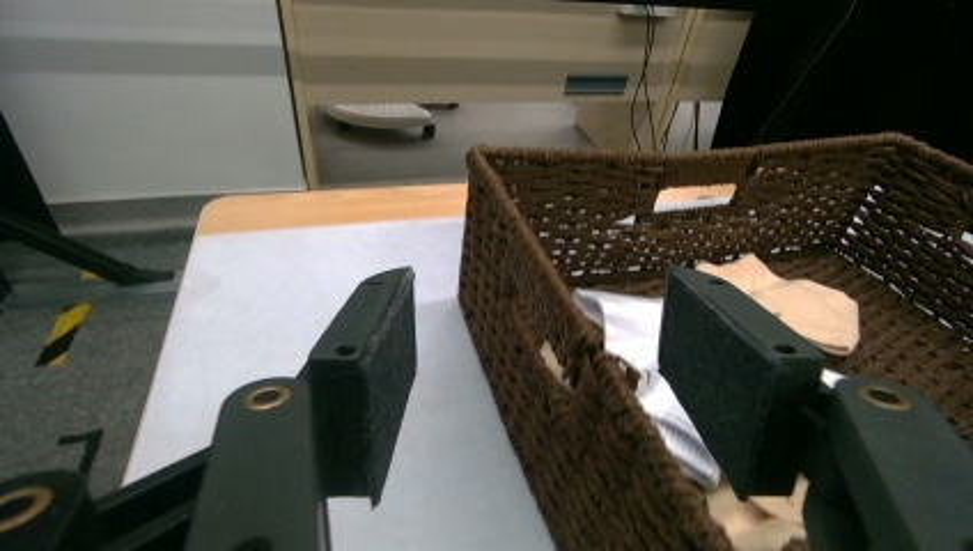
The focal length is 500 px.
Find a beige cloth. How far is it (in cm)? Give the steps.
Location: (813, 306)
Edges: (739, 260), (856, 336)
Span in pixels = sqrt((856 - 739)^2 + (336 - 260)^2) = 140 px
Actual span ≈ 10.4 cm
Distance from the camera = focal length * actual span / span in pixels = 500 * 10.4 / 140 = 37.1 cm
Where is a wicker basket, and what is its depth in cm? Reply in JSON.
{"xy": [850, 210], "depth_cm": 45.3}
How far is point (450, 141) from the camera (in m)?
2.053
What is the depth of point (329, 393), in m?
0.071
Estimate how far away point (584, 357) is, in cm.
19.6
